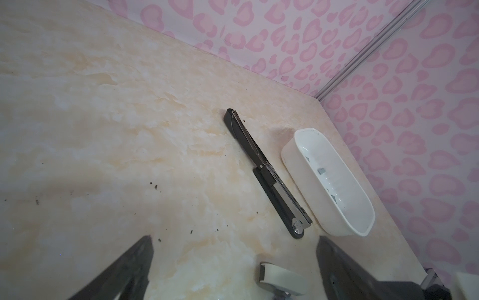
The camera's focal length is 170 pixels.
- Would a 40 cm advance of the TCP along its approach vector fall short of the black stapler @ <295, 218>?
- no
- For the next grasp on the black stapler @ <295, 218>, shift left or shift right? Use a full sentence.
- Relative to the gripper, the black stapler @ <295, 218> is on the right.
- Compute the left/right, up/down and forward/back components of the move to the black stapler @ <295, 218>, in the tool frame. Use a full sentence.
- In the end effector's own frame, reaching the black stapler @ <295, 218> takes a move of 12.6 cm to the right, 17.4 cm down and 17.6 cm forward.
